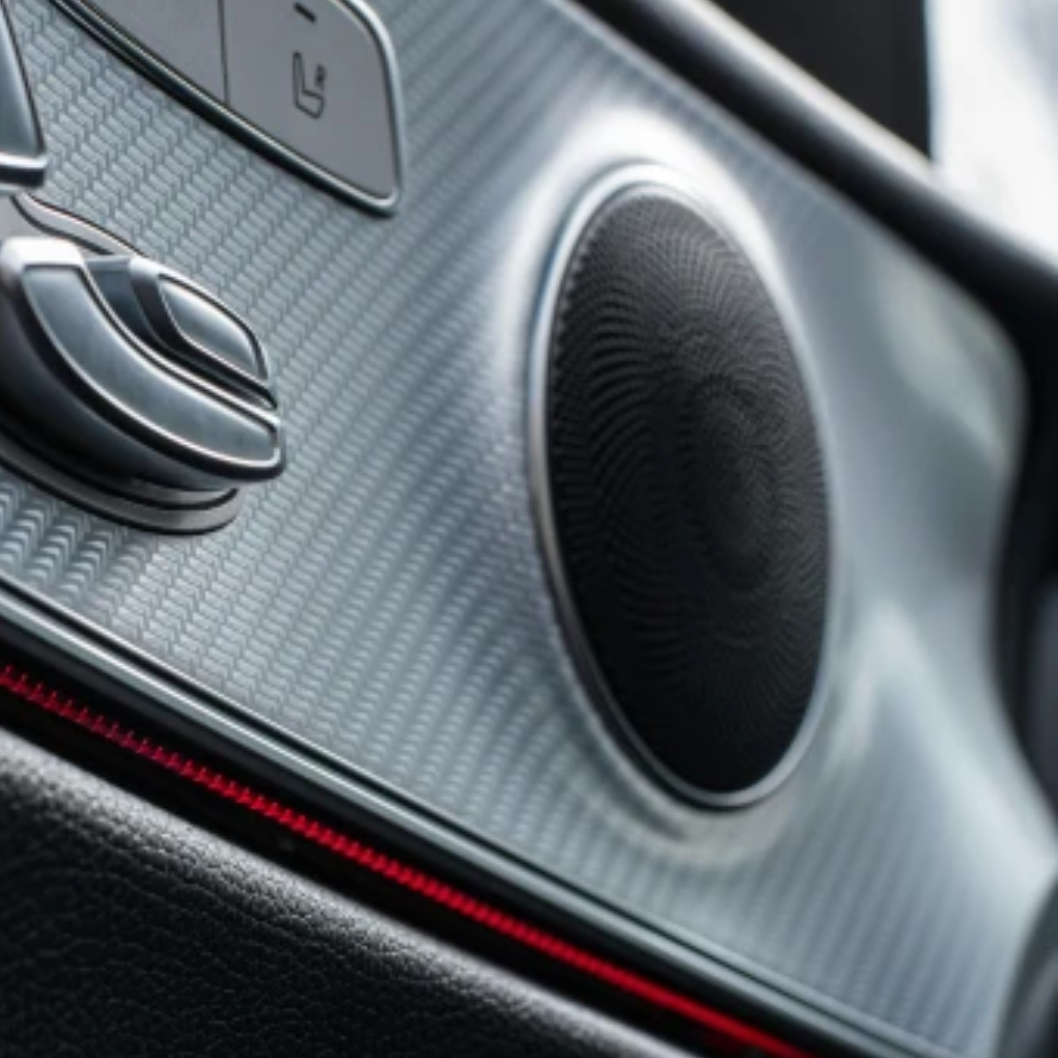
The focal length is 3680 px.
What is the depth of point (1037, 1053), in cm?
55.7
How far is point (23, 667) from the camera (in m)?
0.392
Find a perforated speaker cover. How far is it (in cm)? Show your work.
Pixel: (683, 496)
Opposite edges: (645, 185), (726, 795)
Span in pixels = √((726 − 645)² + (795 − 185)²) = 615 px
Real span ≈ 8.4 cm
Distance from the camera = focal length × real span ÷ span in pixels = 3680 × 8.4 ÷ 615 = 50.3 cm
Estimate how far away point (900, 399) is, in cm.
58.4
